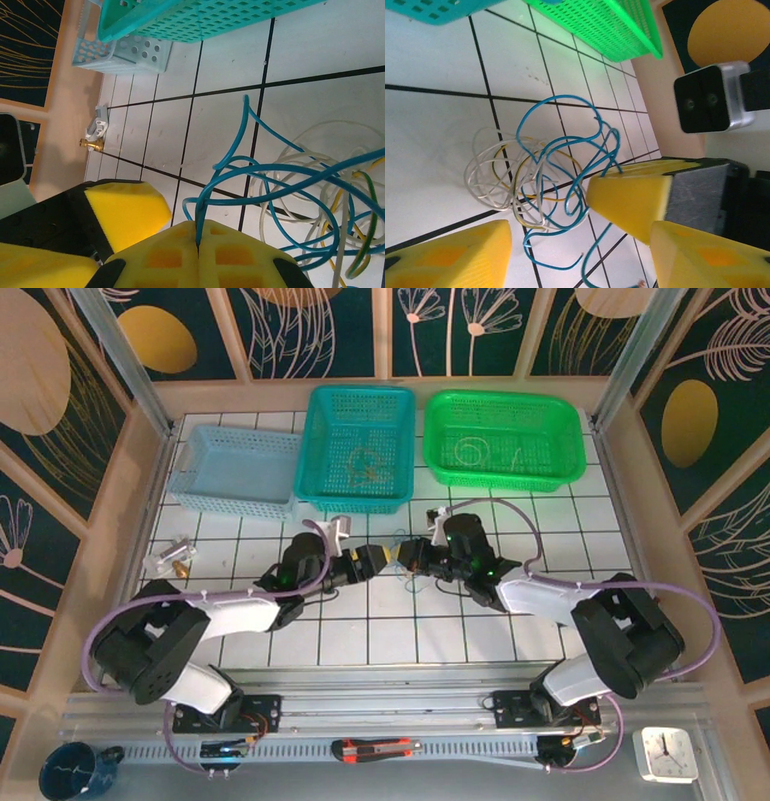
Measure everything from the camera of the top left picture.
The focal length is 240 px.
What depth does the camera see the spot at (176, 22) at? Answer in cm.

21.5 centimetres

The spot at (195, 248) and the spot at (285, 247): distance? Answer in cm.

12.6 centimetres

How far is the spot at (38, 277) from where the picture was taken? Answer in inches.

2.9 inches

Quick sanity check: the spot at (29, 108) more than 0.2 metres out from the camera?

Yes

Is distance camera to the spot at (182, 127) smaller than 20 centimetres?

No

